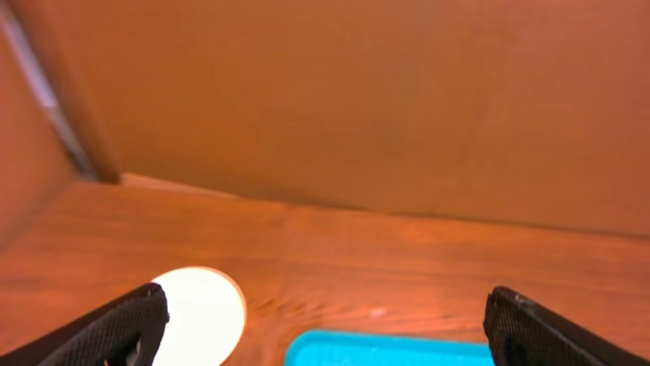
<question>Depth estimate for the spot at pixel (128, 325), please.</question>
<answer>0.077 m</answer>
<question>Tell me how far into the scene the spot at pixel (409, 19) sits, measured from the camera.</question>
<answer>0.503 m</answer>
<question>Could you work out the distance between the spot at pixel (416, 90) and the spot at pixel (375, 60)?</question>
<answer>0.095 m</answer>
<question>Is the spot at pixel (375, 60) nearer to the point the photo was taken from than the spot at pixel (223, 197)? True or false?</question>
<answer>true</answer>
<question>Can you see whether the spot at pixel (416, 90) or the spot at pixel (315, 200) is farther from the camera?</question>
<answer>the spot at pixel (315, 200)</answer>
